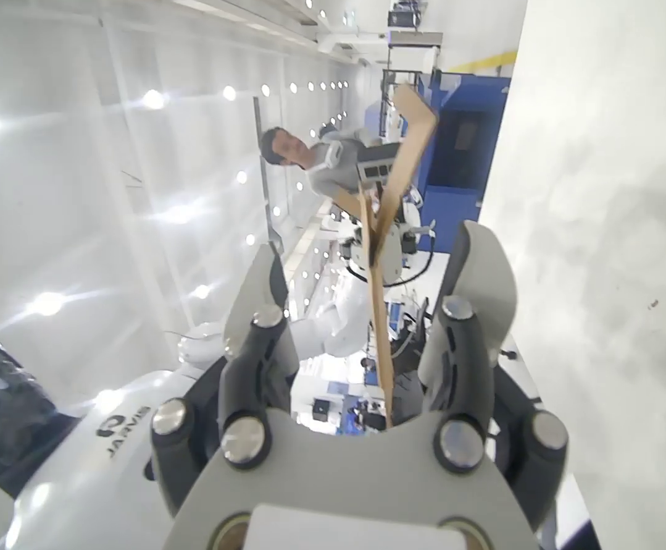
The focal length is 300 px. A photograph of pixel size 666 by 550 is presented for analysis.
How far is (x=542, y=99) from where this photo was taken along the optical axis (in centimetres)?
40.8

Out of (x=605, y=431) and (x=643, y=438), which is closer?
(x=643, y=438)

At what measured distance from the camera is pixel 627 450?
0.802 ft

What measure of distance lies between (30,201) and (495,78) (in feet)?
12.987

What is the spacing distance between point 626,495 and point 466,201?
922 mm

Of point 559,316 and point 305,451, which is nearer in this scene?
point 305,451

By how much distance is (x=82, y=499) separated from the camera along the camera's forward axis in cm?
33.4

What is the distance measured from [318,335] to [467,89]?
2.286ft

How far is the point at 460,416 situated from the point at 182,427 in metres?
0.064

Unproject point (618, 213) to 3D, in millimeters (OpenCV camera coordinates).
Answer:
(285, -59, 266)

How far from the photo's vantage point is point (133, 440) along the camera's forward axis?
14.79 inches

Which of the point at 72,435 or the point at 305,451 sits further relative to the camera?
the point at 72,435

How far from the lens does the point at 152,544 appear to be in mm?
329

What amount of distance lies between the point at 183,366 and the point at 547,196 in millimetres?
659

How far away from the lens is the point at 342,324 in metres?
0.617

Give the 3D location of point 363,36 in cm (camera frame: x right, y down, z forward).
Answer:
(71.2, -521.3, 582.9)

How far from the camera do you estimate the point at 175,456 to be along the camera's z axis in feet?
0.233

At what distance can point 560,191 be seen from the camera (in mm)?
362

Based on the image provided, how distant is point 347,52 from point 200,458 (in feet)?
26.755

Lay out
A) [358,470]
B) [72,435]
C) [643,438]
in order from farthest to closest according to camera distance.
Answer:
[72,435] → [643,438] → [358,470]

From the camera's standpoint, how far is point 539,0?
16.07 inches

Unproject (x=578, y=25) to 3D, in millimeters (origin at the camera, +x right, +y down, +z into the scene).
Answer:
(320, -321, 316)

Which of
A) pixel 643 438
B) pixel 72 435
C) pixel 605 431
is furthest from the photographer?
pixel 72 435
